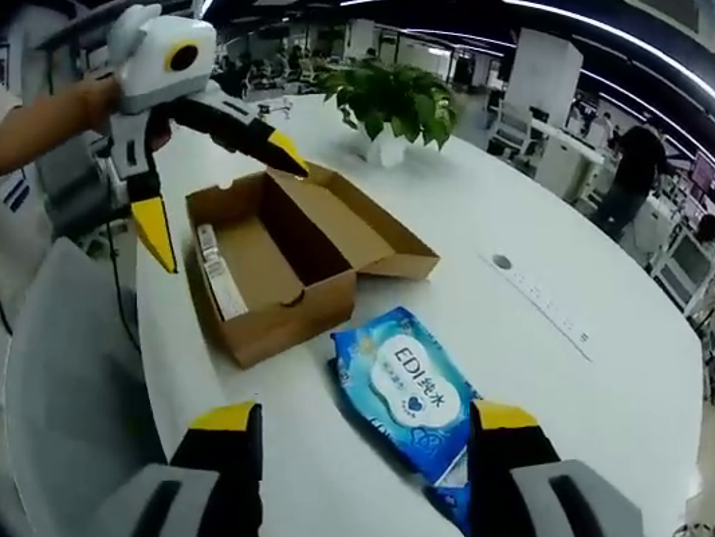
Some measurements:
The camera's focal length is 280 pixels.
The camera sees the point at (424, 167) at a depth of 30.2 inches.
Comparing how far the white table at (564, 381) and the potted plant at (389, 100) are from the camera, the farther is the potted plant.
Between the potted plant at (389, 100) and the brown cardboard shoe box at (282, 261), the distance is 18.3 inches.
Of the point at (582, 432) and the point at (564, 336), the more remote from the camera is the point at (564, 336).
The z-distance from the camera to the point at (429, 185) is 26.7 inches.
